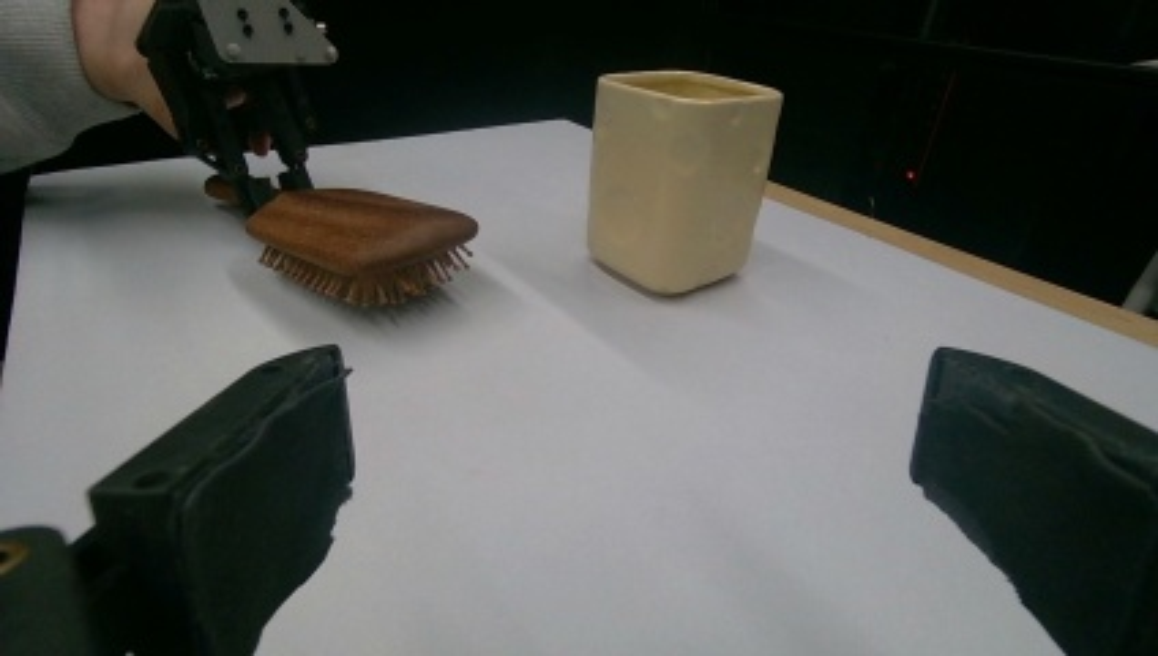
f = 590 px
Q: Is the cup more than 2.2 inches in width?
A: Yep.
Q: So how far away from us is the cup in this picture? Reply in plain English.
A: Roughly 11.8 inches.
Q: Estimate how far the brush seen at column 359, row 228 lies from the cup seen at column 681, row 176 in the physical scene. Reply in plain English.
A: Estimated: 6.4 inches.
